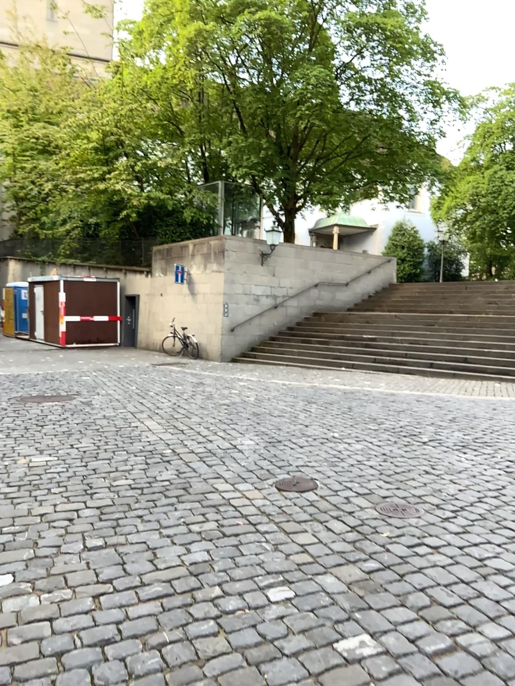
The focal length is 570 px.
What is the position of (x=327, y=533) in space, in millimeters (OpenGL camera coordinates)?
(388, -1088, -3248)

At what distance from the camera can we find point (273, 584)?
8.59ft

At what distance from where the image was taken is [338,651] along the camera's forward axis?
6.97 ft

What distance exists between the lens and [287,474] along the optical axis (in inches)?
174

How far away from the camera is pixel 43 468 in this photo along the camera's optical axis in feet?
14.6

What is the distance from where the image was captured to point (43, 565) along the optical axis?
2805mm

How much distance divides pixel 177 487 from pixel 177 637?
6.13 feet

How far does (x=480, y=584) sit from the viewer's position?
264 centimetres

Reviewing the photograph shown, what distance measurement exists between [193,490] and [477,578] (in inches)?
77.7

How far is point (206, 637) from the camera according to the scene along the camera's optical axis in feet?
7.21

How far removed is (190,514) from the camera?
352 cm

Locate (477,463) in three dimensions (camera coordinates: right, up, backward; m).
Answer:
(1.79, -1.00, -4.70)

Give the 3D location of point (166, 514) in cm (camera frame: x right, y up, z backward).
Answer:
(-56, -106, -351)

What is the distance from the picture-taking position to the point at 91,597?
2498mm
